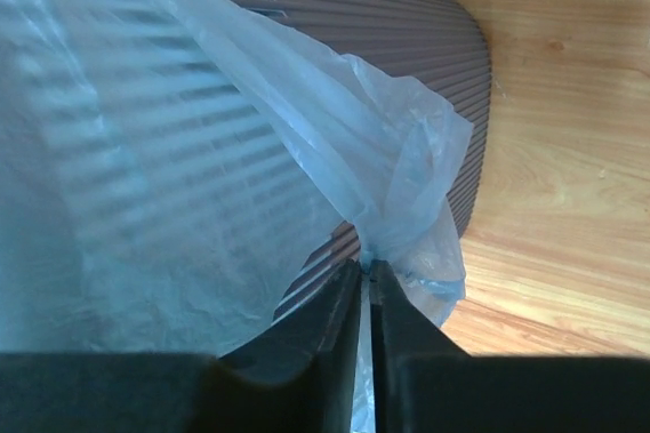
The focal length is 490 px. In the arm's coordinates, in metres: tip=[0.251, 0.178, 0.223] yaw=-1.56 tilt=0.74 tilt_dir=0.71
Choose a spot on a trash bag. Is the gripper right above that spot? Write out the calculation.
Trash bag: at (152, 139)
Where the gripper would land: (539, 148)
Gap right in the picture ≈ -0.021 m
Gap up in the picture ≈ 0.046 m
Picture right, in the arm's axes = (cos(yaw), sin(yaw)) = (cos(-1.56), sin(-1.56)) = (0.011, -1.000)
Picture up, in the arm's axes = (-sin(yaw), cos(yaw)) = (1.000, 0.011)
Move = gap right * picture right + gap up * picture up = -0.021 * (0.011, -1.000) + 0.046 * (1.000, 0.011) = (0.046, 0.022) m
New position = tip + move = (0.251, 0.178) + (0.046, 0.022) = (0.297, 0.200) m
Length of the move = sqrt(0.046^2 + 0.022^2) = 0.051 m
Lined up (within 0.02 m)? 0.051 >= 0.02, so no
